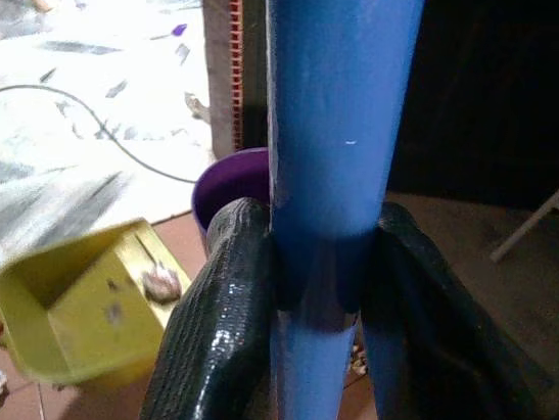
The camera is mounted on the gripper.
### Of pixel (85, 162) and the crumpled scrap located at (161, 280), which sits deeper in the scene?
pixel (85, 162)

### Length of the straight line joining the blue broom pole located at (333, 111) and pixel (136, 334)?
26.3 inches

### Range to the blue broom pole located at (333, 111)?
2.5 inches

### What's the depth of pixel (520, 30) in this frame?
33.2 inches

